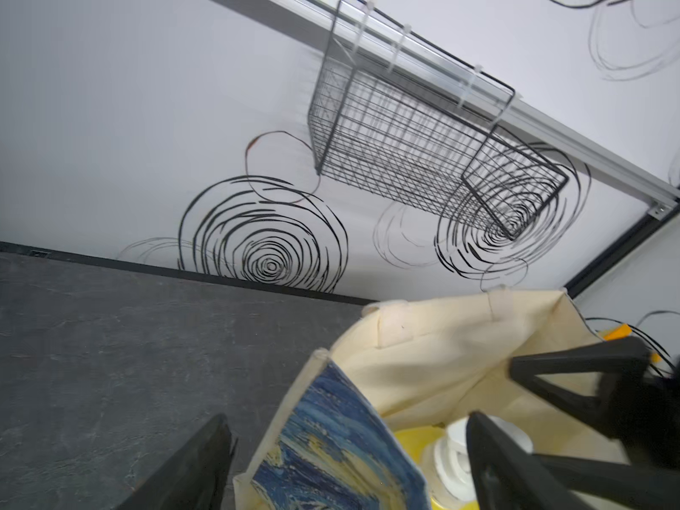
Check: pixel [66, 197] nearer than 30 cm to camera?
no
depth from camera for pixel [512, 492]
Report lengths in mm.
Depth: 66 mm.
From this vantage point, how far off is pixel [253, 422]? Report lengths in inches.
15.0 in from the camera.
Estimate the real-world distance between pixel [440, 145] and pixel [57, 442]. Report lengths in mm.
roughly 590 mm
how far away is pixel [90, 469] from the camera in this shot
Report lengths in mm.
The camera is 296 mm from pixel [90, 469].
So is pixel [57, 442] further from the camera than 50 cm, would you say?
no
